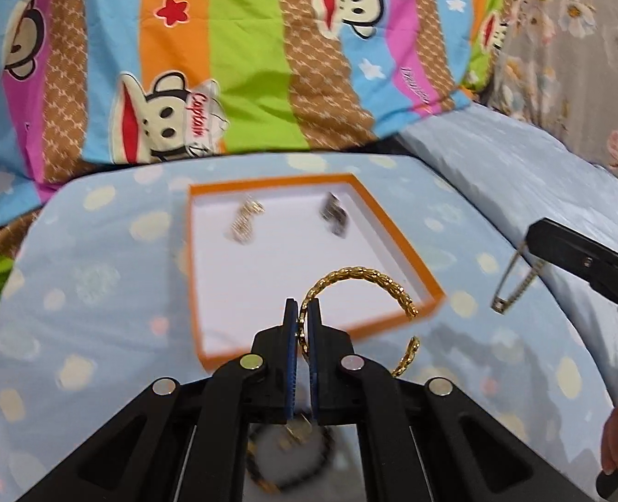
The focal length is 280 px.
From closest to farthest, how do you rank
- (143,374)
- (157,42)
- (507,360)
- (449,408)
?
1. (449,408)
2. (143,374)
3. (507,360)
4. (157,42)

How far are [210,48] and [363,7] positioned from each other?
0.379 metres

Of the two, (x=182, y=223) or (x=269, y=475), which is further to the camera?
(x=182, y=223)

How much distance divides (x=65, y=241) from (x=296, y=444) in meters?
0.323

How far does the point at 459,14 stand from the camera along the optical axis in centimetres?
55.5

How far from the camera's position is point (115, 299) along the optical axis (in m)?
0.216

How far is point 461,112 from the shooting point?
68.6cm

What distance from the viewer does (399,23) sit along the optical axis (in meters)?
0.529

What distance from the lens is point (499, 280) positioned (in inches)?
11.62

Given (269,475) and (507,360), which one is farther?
(507,360)

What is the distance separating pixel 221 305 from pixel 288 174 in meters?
0.230

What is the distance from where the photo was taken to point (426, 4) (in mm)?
528

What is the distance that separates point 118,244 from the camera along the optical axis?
25.8 cm

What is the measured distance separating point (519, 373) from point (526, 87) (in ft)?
3.945

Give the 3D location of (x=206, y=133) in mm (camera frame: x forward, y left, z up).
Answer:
(448, 181, 205)

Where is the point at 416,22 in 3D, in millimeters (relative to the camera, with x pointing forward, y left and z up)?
(546, -301, 612)

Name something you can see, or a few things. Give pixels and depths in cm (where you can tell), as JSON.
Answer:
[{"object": "dark beaded bracelet", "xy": [293, 464]}, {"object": "orange tray", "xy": [196, 293]}, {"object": "gold twisted bangle", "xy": [363, 276]}, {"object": "bed", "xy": [86, 347], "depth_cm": 17.6}]

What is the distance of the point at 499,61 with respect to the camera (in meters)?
0.722
